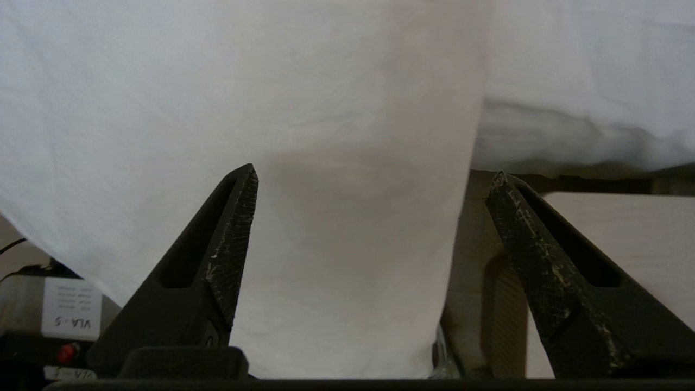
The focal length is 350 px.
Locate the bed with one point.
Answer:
(579, 80)

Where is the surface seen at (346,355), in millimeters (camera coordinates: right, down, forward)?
(-1, 87, 193)

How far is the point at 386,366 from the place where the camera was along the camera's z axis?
0.647 feet

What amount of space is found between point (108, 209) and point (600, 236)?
13.15 inches

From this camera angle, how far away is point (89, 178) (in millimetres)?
183

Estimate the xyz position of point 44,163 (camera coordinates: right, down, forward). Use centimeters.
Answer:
(-17.0, -1.9, 19.2)

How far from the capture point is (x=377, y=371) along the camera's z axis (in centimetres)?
19.6

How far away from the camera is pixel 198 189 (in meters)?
0.17

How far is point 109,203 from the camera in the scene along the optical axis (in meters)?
0.18

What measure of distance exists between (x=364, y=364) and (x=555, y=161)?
0.797 ft

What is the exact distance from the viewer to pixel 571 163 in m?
0.31

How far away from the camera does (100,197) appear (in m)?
0.18

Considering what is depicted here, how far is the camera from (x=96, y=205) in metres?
0.19
